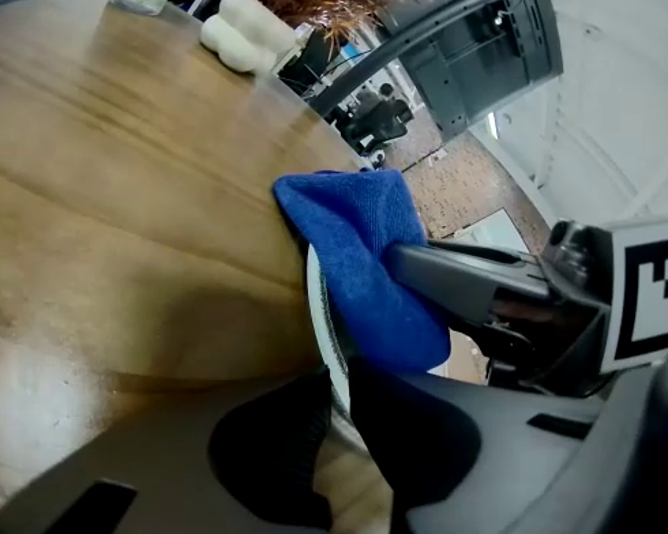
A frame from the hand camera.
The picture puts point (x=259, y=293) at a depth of 10.4 centimetres.
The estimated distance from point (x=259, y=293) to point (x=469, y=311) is 11.1 centimetres.
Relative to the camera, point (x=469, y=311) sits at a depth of 9.6 centimetres.
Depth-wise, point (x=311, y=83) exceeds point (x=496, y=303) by 146.5 centimetres.
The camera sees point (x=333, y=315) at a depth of 12.8 centimetres.
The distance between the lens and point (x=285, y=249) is 13.2 centimetres.
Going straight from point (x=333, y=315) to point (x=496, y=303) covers 9.3 centimetres.
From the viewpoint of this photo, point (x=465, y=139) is 353.6 centimetres away.
